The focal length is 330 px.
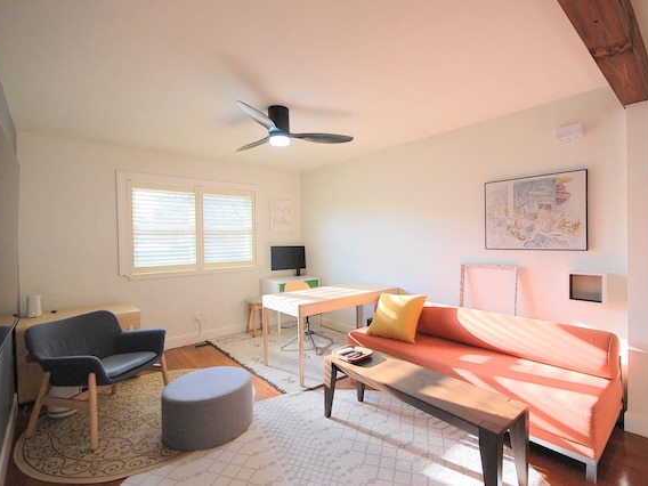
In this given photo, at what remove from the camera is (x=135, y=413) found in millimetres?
2682

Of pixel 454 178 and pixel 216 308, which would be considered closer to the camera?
pixel 454 178

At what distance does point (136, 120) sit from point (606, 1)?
3355mm

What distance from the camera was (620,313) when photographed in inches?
95.7

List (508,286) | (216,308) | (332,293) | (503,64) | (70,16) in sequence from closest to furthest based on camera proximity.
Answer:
1. (70,16)
2. (503,64)
3. (508,286)
4. (332,293)
5. (216,308)

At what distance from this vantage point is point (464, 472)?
1.87 m

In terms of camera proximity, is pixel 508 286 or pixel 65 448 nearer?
pixel 65 448

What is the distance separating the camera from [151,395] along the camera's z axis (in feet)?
9.85

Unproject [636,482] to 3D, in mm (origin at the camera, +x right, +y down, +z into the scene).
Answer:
(1710, 1308, 1767)

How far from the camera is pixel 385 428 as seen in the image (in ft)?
7.67

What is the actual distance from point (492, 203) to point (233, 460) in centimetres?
296

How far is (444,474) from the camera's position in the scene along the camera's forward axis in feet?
6.12

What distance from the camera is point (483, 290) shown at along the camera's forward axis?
321 cm

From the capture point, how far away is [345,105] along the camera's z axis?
2758 millimetres

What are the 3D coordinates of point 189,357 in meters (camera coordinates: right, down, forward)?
(-1.56, 1.34, 3.91)

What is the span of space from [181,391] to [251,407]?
20.2 inches

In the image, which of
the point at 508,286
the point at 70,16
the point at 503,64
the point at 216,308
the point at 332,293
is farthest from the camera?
the point at 216,308

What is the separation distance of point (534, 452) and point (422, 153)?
288 centimetres

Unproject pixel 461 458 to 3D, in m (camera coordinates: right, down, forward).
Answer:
(0.84, 1.31, 2.00)

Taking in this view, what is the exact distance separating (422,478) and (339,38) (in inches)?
98.6

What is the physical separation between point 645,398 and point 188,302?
14.8 feet

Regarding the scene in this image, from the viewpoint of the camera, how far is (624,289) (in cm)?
240

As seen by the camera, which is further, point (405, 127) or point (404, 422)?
point (405, 127)
